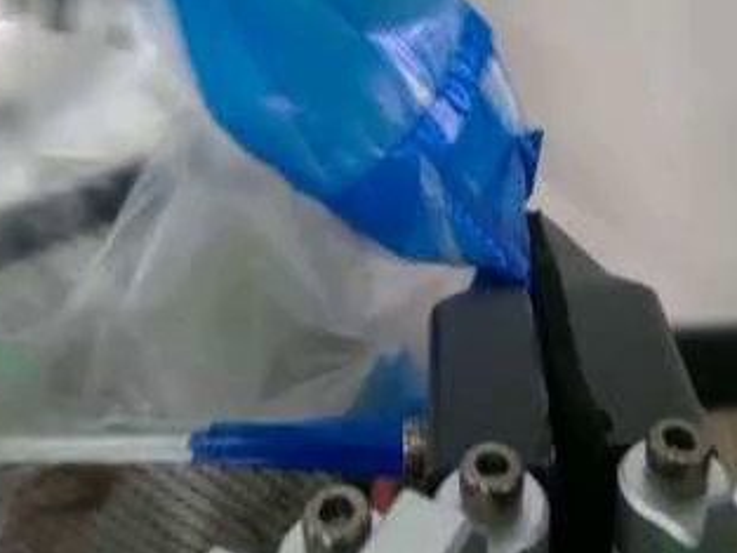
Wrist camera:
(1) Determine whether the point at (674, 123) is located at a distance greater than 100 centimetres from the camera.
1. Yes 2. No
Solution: 2
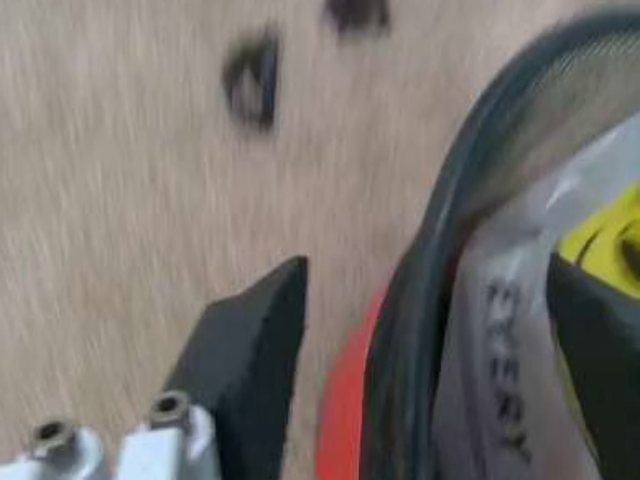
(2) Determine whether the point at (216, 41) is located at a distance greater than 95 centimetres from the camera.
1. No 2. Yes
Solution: 1
